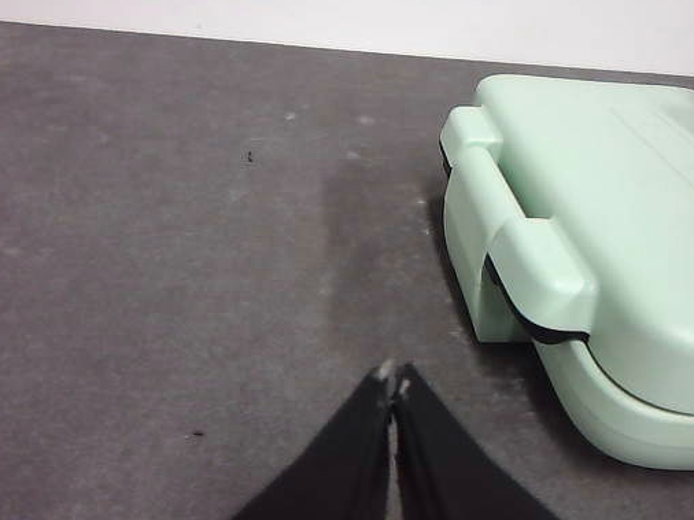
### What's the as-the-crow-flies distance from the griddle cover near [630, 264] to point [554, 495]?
9.5cm

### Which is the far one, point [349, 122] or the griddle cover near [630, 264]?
point [349, 122]

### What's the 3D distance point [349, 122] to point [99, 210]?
22.0cm

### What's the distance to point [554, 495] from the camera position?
24.1cm

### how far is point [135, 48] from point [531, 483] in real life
55.9cm

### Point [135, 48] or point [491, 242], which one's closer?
point [491, 242]

